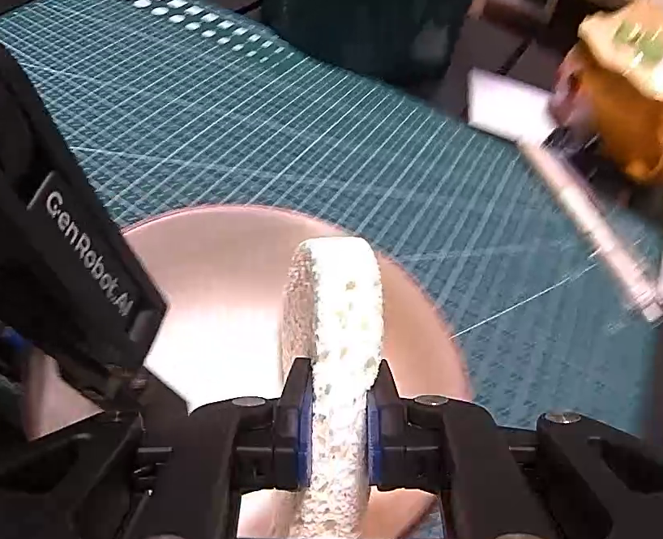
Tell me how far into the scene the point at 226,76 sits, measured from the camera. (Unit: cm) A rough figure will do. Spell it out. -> Thirty-five centimetres.
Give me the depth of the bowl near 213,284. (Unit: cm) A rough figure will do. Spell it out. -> Nineteen centimetres.
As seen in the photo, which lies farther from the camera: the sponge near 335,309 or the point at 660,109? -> The point at 660,109.
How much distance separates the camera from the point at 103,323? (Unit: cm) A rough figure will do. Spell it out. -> Eleven centimetres.
